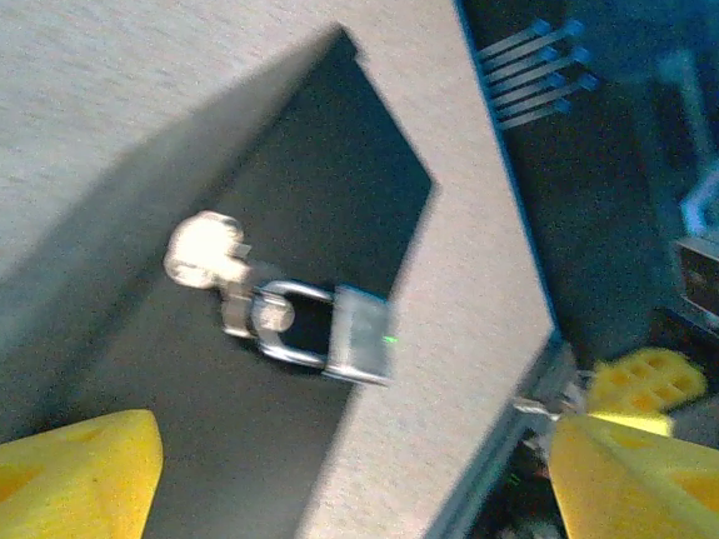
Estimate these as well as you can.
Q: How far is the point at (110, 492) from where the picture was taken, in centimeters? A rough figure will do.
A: 8
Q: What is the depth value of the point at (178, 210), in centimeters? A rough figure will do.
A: 14
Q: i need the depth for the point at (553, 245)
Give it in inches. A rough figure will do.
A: 30
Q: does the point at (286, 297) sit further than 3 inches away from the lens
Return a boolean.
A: True
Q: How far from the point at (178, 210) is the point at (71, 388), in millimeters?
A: 55
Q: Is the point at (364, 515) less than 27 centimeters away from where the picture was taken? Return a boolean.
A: False
